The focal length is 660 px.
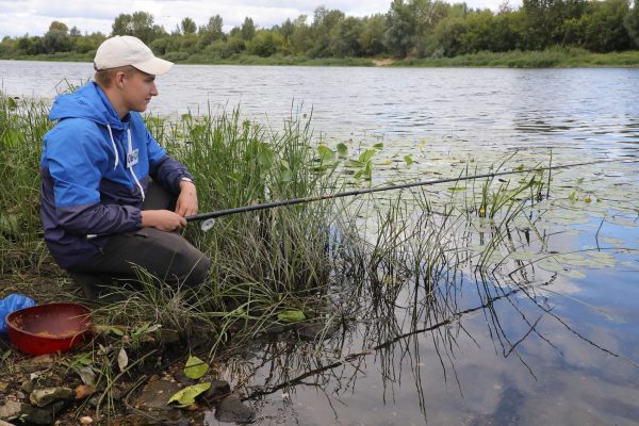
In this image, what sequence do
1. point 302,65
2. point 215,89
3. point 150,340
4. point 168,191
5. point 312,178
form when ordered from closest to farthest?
point 150,340 → point 168,191 → point 312,178 → point 215,89 → point 302,65

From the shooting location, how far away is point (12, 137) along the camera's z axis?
438 centimetres

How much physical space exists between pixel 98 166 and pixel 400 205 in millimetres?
3148

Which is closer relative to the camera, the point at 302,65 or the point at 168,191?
the point at 168,191

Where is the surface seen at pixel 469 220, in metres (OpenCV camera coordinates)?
(1.12, 0.06, 4.92)

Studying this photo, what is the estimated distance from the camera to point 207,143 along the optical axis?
4168mm

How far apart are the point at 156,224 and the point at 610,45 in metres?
53.6

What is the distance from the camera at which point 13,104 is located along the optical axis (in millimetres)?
5812

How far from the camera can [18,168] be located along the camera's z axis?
3.97 m

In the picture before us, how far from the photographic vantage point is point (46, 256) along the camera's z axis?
12.1ft

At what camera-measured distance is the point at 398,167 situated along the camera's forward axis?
7.09 m

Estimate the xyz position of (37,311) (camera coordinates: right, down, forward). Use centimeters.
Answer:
(-124, 43, 289)

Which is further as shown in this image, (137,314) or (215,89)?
(215,89)

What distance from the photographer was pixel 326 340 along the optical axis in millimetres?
3207

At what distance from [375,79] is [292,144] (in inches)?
1148

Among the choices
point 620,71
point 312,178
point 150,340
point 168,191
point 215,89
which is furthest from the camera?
point 620,71

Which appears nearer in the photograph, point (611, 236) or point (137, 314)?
point (137, 314)

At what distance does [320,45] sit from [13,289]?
7484 centimetres

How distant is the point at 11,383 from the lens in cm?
248

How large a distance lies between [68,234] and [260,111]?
11.5m

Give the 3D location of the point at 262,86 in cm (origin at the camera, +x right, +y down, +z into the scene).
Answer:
(-214, -474, 2462)

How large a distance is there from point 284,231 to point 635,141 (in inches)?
307

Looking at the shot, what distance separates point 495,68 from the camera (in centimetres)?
4519
